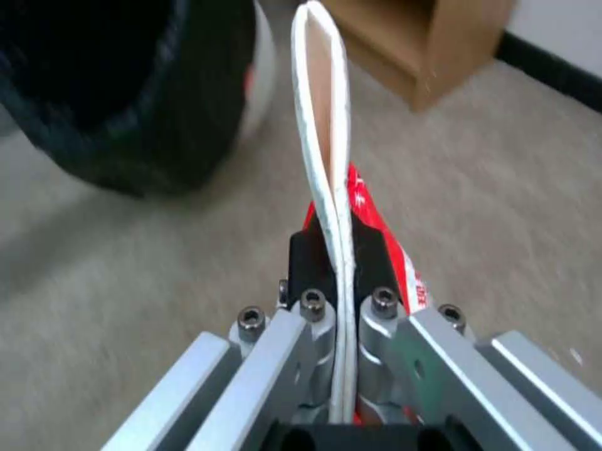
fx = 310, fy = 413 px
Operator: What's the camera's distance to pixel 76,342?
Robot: 15.0 in.
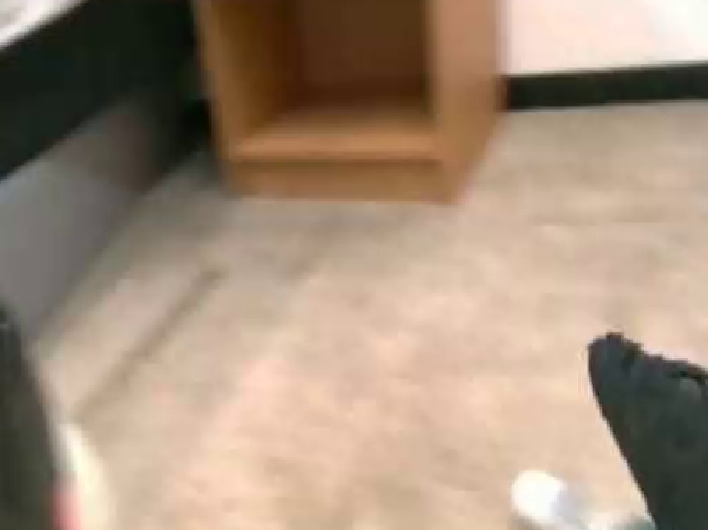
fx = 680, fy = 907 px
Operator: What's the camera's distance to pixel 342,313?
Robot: 34.4 in.
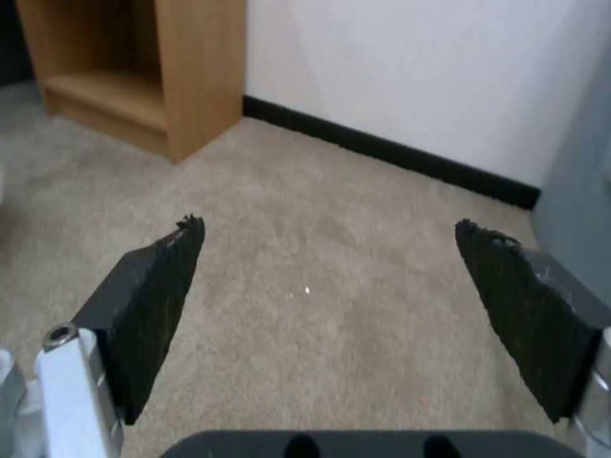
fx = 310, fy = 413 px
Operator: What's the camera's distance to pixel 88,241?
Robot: 19.9 in.
